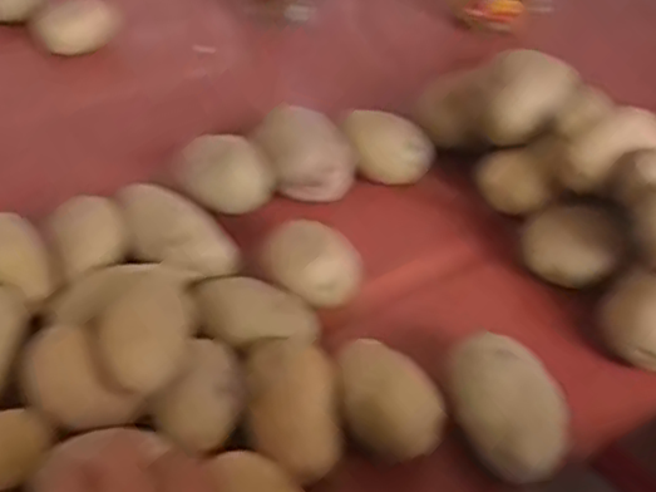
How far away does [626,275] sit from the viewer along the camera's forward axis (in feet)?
1.64

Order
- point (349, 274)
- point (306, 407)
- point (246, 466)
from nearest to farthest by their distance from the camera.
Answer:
point (246, 466) < point (306, 407) < point (349, 274)

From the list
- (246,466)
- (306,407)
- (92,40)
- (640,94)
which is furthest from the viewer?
(640,94)

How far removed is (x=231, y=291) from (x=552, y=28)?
863 millimetres

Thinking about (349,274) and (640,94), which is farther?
(640,94)

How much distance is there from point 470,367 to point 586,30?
0.82 metres

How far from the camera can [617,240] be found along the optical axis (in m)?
0.51

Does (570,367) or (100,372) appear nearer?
(100,372)

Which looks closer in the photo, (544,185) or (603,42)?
(544,185)

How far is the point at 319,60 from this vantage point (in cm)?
74.7

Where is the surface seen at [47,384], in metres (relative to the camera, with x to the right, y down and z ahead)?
(-0.143, 0.071, 0.410)

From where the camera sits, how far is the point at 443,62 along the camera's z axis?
0.74 metres

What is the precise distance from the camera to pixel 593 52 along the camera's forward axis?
113.5 centimetres

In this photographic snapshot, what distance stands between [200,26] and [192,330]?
1.256 feet

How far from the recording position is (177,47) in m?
0.72

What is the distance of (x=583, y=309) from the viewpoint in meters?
0.52

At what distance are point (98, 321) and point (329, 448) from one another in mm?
138

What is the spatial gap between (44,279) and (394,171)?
0.26 m

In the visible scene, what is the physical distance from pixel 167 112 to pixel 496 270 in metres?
0.33

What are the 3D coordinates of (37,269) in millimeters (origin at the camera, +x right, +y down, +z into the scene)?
(-172, 14, 475)

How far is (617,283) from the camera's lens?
0.51m

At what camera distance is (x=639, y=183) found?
0.48 metres

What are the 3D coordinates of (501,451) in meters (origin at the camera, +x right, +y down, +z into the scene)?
(0.091, 0.108, 0.423)
